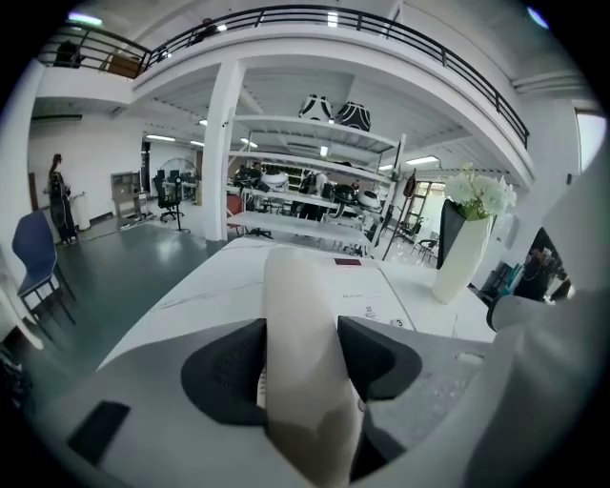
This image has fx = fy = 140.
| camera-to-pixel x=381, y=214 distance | 150 centimetres |
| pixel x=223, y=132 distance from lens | 125 centimetres |
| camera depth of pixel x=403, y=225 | 471 centimetres |
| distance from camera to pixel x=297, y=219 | 224 centimetres |
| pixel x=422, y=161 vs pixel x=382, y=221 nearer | Pixel x=382, y=221 |
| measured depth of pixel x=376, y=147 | 148 centimetres |
